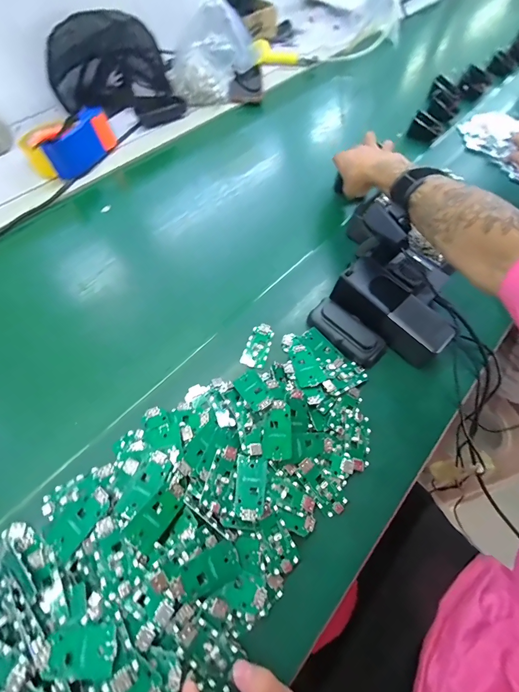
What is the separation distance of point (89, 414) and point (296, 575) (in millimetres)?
596

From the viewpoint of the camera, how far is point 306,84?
3.061ft

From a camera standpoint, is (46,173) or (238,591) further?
(46,173)

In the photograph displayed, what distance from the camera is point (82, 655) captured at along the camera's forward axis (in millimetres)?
269

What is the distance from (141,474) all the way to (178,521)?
59 millimetres

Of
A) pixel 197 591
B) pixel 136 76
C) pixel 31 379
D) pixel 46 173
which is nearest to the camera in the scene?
pixel 197 591

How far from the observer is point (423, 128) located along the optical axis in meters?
0.72

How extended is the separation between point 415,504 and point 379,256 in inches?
16.10

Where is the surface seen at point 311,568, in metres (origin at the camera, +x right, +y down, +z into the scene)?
(0.052, 0.221, 0.332)

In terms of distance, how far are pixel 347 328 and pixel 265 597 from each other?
30.8 centimetres

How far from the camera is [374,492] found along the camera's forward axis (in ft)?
1.21

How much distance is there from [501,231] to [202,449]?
1.187 ft

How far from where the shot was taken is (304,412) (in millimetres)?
396

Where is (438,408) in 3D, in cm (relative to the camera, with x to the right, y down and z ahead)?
(23.1, 8.0, 43.0)

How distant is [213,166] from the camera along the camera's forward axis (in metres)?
0.90

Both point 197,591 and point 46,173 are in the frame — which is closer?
point 197,591

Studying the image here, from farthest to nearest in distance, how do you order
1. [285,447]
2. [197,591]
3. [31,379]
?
1. [31,379]
2. [285,447]
3. [197,591]

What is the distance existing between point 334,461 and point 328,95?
1.03m

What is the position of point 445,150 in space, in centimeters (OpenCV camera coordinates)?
(40.2, -42.4, 72.4)

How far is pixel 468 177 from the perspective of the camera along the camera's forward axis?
0.72 m

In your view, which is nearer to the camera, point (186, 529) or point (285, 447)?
point (186, 529)

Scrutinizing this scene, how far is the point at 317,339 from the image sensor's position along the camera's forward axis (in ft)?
1.47

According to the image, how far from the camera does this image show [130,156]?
2.200 feet
